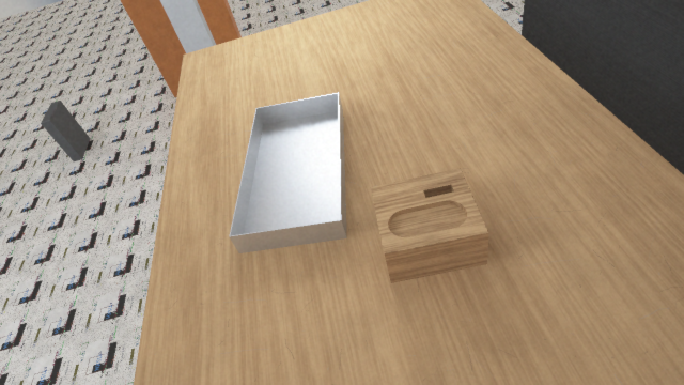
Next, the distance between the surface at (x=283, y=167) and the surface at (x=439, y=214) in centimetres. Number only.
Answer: 28.4
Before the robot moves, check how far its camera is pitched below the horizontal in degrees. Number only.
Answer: 44
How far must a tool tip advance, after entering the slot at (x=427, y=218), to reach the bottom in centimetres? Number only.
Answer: 0.8
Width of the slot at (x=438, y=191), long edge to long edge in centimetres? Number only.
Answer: 1.2
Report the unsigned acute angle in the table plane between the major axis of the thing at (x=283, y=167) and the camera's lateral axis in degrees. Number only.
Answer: 89
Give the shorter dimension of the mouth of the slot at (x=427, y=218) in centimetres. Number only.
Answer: 4.1
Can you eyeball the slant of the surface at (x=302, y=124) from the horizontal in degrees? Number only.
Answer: 0
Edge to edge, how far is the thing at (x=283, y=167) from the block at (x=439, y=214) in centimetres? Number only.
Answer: 4.1
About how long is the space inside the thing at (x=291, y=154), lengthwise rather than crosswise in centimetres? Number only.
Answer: 28.0
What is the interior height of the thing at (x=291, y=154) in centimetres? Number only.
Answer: 3.5
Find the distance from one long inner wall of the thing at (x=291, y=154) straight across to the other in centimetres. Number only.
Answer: 14.3
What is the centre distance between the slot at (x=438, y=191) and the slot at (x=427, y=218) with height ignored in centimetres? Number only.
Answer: 4.3
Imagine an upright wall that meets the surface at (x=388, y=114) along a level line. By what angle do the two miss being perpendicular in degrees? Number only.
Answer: 0
